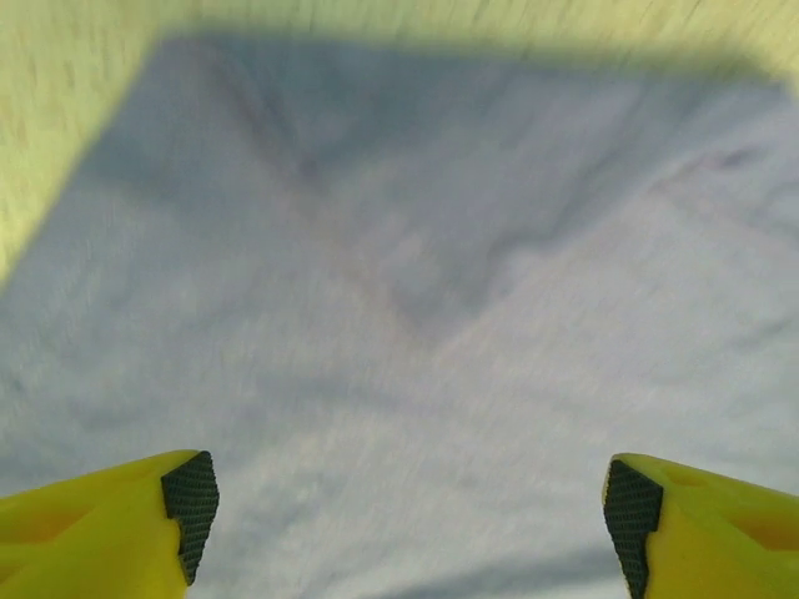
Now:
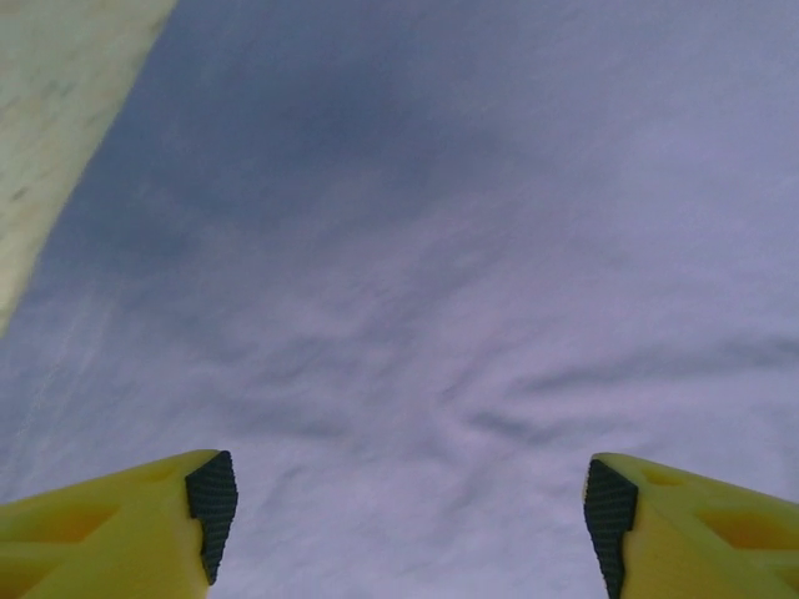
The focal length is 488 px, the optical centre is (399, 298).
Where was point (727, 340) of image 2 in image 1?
[572, 536]
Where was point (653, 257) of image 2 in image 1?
[488, 468]
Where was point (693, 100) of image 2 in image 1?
[529, 316]
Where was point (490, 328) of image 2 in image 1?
[308, 553]
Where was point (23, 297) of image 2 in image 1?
out of view
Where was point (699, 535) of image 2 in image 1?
on the gripper
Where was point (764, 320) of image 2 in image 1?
hidden
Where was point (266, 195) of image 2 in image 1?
[62, 453]
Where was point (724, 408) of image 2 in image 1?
out of view
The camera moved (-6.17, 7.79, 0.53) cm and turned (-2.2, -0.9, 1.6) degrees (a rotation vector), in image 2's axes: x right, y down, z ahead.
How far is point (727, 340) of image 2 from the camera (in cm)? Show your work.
Same point in image 1: (572, 536)
Lens distortion: small
Corrected for the turn = (572, 536) rotated by (2.2, 0.9, -1.6) degrees = (584, 510)
Disparity in y = 510 - 340 = 170 px
Pixels from centre = 510 - 298 = 212 px
Depth = (focal length * move down - pixels from centre * move ahead) / disparity = (488 * 7.79 - 212 * 0.53) / 170 = (3801.52 - 112.36) / 170 = 3689.16 / 170 = 21.7 cm
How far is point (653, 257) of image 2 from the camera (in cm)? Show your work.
Same point in image 1: (488, 468)
Lens distortion: small
Corrected for the turn = (488, 468) rotated by (2.2, 0.9, -1.6) degrees = (499, 445)
Disparity in y = 445 - 257 = 188 px
Pixels from centre = 445 - 298 = 147 px
Depth = (focal length * move down - pixels from centre * move ahead) / disparity = (488 * 7.79 - 147 * 0.53) / 188 = (3801.52 - 77.91) / 188 = 3723.61 / 188 = 19.8 cm
